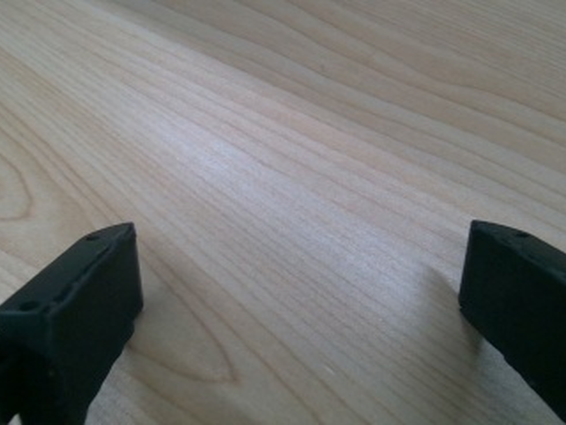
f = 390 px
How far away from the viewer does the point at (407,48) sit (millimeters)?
Around 153 millimeters
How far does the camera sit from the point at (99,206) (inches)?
Around 4.6 inches
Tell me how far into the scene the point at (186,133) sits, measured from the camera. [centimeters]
Around 13.1 centimeters
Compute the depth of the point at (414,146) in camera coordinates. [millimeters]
Around 131 millimeters
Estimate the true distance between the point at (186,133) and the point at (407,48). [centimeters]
Around 9.3 centimeters
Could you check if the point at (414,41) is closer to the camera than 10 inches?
Yes
